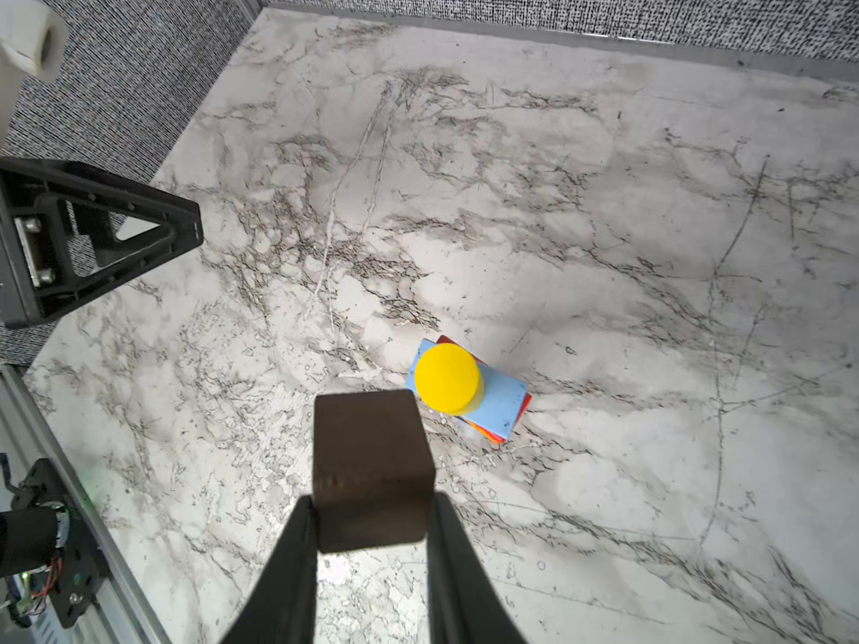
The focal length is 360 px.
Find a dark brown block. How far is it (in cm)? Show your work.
Location: (374, 470)
Endpoints: (313, 474), (433, 465)
Span in the image = √((433 - 313)² + (474 - 465)²) = 120 px
Real span ≈ 2.9 cm
Distance from the camera = focal length · real span / span in the image = 360 · 2.9 / 120 = 8.7 cm
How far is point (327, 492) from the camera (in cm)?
8.4
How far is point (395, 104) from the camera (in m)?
0.45
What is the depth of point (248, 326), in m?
0.43
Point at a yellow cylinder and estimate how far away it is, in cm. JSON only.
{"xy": [449, 379], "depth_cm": 16.5}
